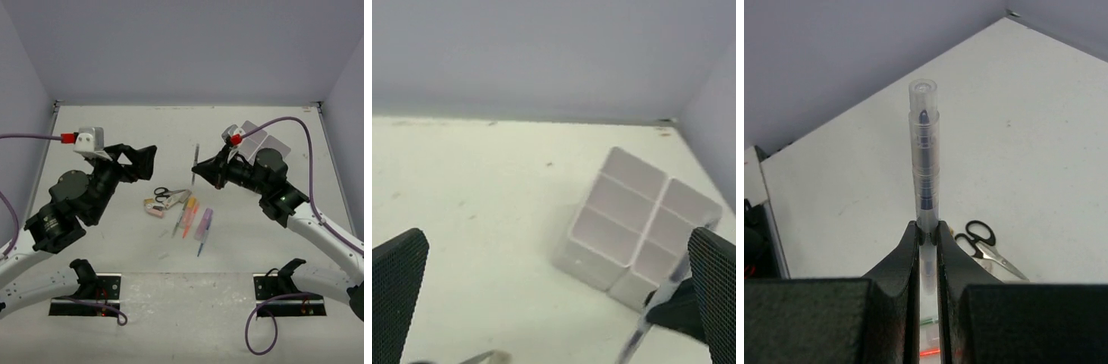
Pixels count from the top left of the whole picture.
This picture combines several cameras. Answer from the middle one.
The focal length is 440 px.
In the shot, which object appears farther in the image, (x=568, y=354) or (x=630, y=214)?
(x=630, y=214)

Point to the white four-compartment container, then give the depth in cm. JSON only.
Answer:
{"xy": [637, 219], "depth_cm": 62.6}

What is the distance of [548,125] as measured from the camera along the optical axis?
2.773 feet

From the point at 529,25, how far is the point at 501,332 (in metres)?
0.469

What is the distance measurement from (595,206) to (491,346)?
22.9 centimetres

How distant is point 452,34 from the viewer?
67.6 cm

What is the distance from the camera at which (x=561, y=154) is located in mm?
802

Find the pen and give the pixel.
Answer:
[634, 342]

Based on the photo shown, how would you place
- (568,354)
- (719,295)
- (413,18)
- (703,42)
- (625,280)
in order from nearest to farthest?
(719,295) → (568,354) → (625,280) → (413,18) → (703,42)

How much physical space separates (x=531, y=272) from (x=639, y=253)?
151 mm

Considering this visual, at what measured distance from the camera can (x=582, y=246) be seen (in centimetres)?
58.3

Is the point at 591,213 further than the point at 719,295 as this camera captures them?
Yes

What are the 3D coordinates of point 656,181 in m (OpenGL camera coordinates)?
(0.154, 0.001, -0.647)

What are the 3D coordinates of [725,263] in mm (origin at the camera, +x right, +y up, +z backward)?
(46, -22, -115)

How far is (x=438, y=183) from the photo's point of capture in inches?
25.89

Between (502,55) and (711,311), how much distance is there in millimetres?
671

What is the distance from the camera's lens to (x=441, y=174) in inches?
26.46

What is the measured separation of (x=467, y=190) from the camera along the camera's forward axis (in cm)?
66.9

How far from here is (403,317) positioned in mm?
135
